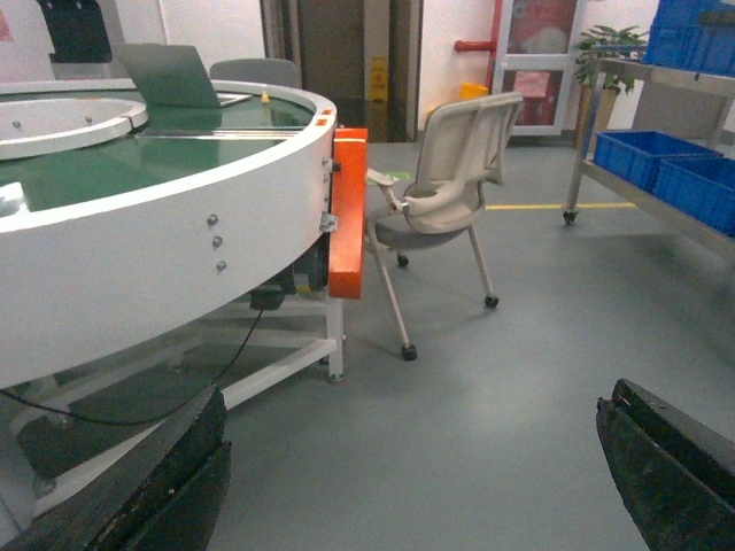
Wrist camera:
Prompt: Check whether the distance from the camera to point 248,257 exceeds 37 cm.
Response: yes

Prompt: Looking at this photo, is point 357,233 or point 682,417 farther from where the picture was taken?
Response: point 357,233

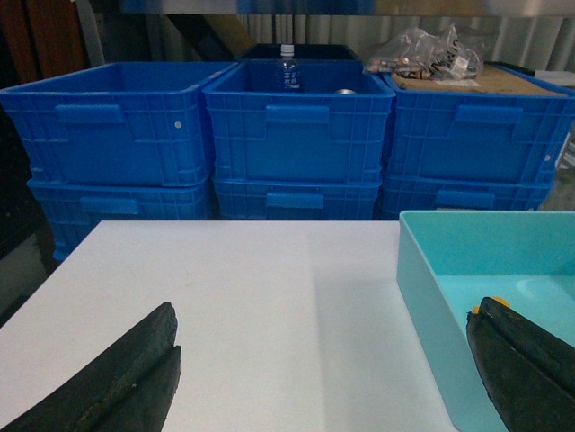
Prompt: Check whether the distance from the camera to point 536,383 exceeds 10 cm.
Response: no

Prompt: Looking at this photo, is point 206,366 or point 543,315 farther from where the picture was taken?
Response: point 543,315

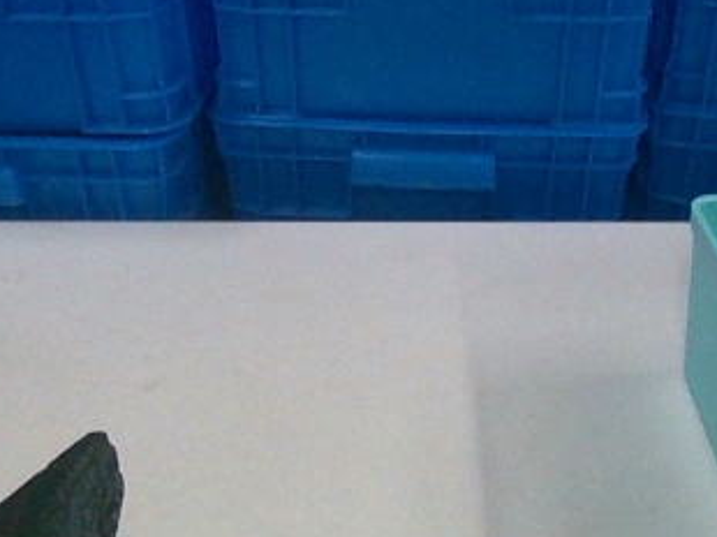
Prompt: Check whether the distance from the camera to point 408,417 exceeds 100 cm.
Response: no

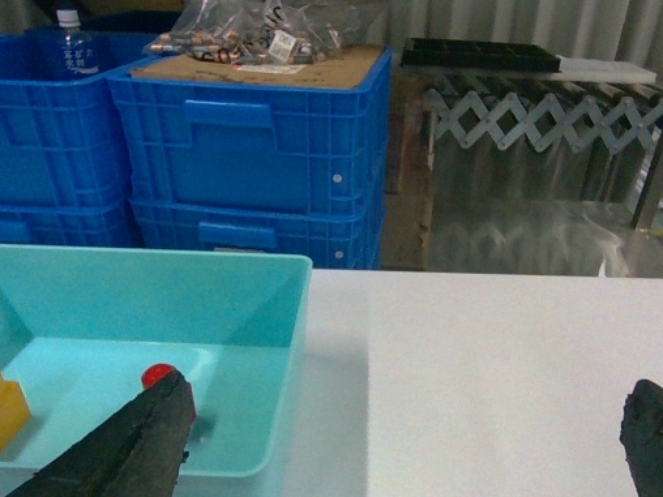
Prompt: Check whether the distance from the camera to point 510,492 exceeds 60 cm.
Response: no

